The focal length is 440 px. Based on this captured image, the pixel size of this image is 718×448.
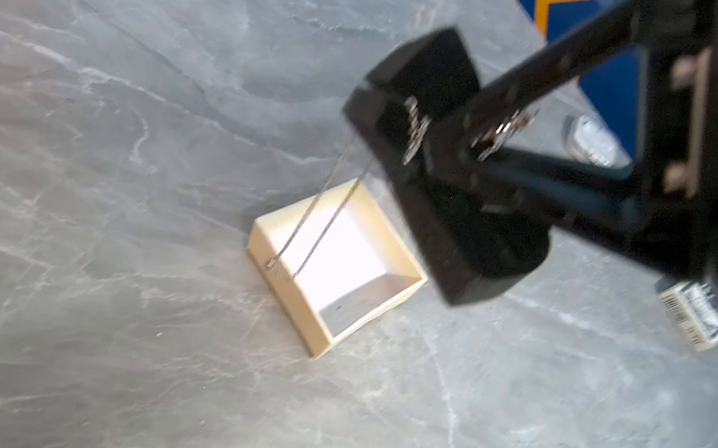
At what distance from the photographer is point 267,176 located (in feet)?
1.074

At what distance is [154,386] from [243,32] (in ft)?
0.918

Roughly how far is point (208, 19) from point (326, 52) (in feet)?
0.332

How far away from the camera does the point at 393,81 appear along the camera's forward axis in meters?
0.129

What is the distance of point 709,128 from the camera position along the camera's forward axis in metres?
0.090

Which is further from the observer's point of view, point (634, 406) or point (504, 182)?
point (634, 406)

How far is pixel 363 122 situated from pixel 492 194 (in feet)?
0.141

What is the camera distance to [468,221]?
0.443ft

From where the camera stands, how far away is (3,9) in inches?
12.21

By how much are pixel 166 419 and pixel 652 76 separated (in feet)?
0.801

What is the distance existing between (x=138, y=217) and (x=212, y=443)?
135mm

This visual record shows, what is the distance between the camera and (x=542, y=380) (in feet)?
1.093

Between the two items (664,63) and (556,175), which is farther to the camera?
(556,175)

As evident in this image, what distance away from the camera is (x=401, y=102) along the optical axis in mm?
130

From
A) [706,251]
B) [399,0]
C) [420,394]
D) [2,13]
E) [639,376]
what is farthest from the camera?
[399,0]

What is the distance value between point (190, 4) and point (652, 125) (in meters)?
0.373

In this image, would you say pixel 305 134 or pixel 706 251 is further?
pixel 305 134

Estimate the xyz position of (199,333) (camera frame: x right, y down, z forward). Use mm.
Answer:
(-93, 61, 252)

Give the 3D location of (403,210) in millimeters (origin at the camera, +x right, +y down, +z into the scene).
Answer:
(14, -3, 140)

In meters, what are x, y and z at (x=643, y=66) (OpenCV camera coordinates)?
(0.064, -0.032, 0.100)

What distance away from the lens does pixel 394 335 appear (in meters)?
0.302

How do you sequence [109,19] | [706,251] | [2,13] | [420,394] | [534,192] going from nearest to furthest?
[706,251], [534,192], [420,394], [2,13], [109,19]

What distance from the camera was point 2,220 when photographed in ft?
0.799
